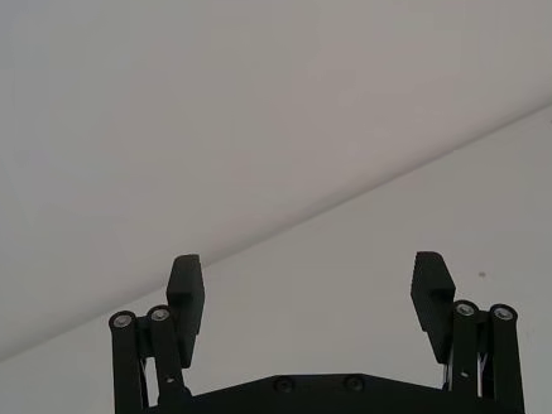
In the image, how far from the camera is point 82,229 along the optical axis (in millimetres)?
349

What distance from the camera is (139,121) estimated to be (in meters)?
0.34

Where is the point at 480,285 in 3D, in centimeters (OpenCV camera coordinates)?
(12.9, 5.0, 30.9)

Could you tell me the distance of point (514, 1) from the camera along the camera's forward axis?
1.691 ft

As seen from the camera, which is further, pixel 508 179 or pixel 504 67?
pixel 504 67

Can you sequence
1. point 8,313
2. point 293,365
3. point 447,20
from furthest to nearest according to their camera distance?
point 447,20
point 8,313
point 293,365

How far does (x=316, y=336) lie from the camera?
29.0 centimetres

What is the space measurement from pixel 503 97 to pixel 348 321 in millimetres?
395

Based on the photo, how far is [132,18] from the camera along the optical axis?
1.022 feet

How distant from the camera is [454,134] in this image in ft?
1.78

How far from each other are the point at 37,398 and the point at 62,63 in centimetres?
19.7

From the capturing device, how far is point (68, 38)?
0.972 ft

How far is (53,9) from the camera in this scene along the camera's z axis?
286 mm

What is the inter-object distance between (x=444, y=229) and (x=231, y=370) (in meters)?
0.19

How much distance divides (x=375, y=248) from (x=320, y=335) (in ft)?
0.30

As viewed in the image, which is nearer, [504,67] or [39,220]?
[39,220]

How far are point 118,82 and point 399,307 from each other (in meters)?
0.23

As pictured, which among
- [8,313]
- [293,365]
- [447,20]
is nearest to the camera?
[293,365]

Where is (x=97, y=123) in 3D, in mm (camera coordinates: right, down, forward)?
(-115, -54, 324)

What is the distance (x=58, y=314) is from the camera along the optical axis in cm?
37.1

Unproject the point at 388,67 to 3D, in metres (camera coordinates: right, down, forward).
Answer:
(0.103, -0.128, 0.454)

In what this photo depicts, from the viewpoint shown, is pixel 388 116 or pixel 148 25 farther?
pixel 388 116

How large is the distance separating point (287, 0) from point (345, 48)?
0.07 m
